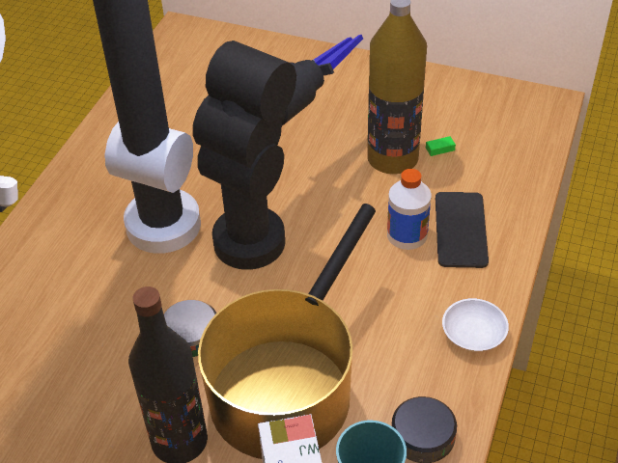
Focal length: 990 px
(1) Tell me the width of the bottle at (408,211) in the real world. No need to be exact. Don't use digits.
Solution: Six centimetres
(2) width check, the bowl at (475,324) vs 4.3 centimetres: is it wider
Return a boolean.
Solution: True
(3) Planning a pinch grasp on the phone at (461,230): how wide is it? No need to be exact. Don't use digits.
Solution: Eight centimetres
